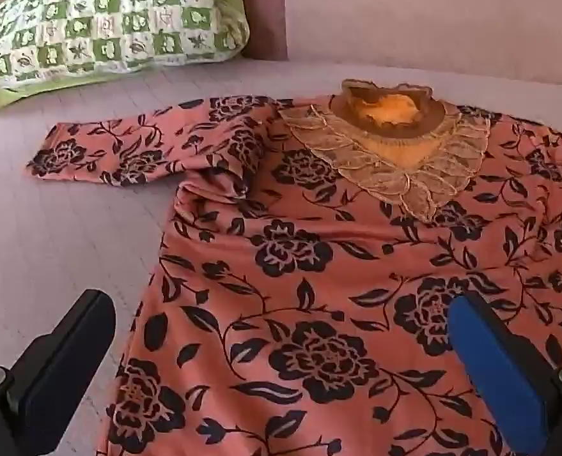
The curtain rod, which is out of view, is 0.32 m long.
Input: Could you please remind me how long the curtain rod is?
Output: The curtain rod is 0.32 m long.
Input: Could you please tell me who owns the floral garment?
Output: I'm afraid I can't tell who owns the garment from this photo.
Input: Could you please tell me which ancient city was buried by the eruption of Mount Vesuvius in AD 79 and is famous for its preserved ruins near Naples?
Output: Pompeii
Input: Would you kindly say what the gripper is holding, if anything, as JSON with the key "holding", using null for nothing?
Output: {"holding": null}
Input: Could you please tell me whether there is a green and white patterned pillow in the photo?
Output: Yes, there is a green and white patterned pillow at the top left.
Input: From this vantage point, how far off is the green checked pillow at pixel [109, 9]? Round it.
Output: Approximately 19 inches
